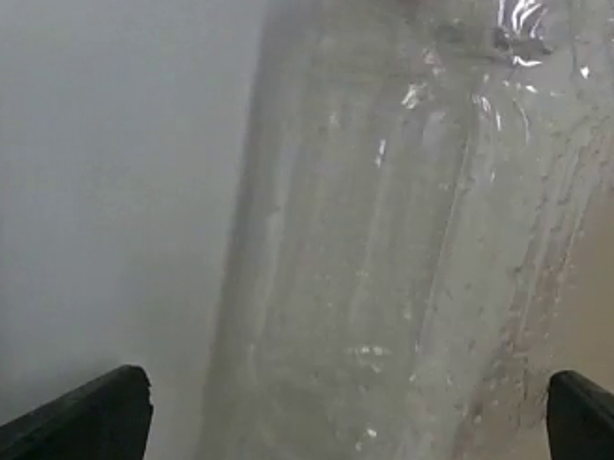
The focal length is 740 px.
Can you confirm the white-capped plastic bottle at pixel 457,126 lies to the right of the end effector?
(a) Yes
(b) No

(a)

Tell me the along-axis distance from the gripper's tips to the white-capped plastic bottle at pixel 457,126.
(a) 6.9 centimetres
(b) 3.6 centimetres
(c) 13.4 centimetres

(a)

